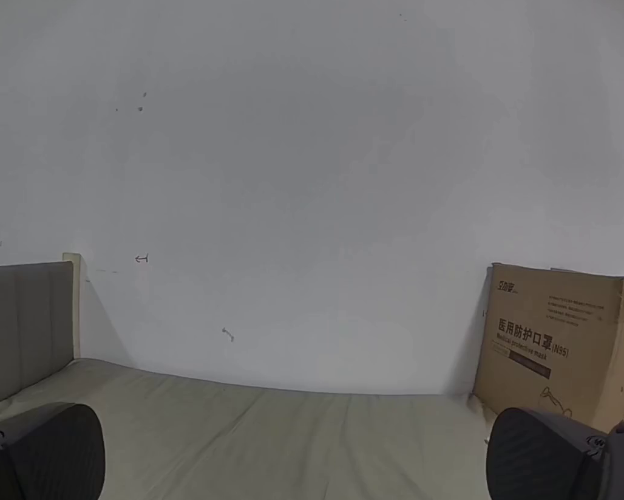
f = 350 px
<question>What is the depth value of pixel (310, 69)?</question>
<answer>I'd estimate 44.8 inches.</answer>
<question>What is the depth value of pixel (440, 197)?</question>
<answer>I'd estimate 46.1 inches.</answer>
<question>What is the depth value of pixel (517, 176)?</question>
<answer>I'd estimate 46.7 inches.</answer>
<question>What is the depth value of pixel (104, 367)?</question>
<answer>I'd estimate 40.6 inches.</answer>
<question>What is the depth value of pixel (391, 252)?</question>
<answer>I'd estimate 45.8 inches.</answer>
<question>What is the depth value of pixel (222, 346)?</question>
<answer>I'd estimate 44.6 inches.</answer>
